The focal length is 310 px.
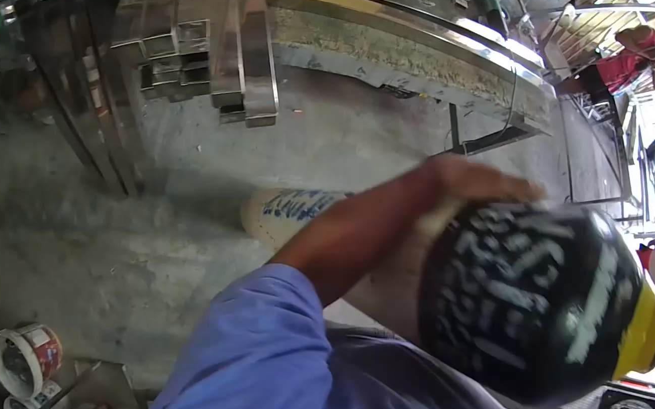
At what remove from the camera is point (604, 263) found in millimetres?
162

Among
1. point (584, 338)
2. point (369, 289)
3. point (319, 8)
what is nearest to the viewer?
point (584, 338)

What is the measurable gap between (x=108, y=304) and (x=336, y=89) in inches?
57.61

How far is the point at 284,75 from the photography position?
1.37 metres

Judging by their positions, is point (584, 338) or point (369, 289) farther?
point (369, 289)

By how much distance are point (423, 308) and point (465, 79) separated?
70.3 centimetres

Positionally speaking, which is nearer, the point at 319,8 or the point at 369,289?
the point at 369,289

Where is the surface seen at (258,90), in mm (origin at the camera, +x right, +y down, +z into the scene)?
(-103, -171, 434)

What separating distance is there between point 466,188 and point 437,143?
1346 millimetres

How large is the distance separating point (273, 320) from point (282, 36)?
60.1 cm

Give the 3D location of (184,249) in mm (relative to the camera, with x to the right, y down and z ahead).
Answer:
(-596, 181, 1185)

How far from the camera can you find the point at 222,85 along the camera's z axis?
0.42 metres

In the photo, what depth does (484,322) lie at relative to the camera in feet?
0.74

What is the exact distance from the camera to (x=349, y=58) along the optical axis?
2.221 feet

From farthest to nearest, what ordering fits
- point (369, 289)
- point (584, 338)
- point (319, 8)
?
point (319, 8) > point (369, 289) > point (584, 338)

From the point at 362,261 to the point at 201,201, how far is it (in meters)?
1.09

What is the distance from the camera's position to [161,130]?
117.1cm

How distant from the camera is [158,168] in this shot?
116.4 cm

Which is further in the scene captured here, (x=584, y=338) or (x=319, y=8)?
(x=319, y=8)

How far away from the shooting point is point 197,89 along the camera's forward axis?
1.579ft

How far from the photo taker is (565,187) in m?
2.00

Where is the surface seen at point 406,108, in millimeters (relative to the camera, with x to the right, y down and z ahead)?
(426, -526, 1590)

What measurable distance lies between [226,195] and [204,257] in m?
0.28
